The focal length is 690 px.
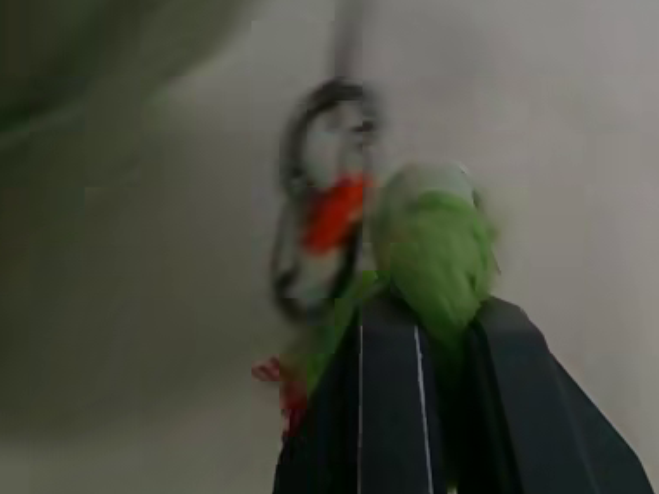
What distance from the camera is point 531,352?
0.073 meters

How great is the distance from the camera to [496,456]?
0.209 ft

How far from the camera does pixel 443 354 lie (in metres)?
0.079

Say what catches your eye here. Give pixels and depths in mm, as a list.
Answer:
- green plush keychain [432, 250]: 84 mm

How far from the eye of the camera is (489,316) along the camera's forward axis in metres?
0.079

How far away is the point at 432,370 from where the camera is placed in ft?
0.260
